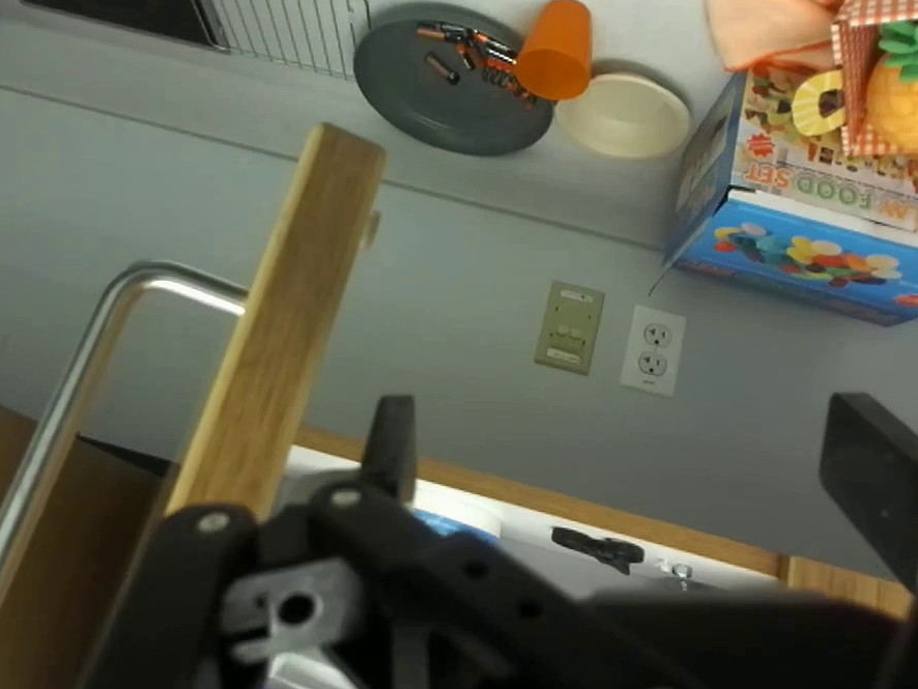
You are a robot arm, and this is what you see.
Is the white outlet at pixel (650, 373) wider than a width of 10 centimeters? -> No.
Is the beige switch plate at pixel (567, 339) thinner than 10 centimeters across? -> Yes.
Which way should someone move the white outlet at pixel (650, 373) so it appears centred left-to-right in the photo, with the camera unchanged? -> Left.
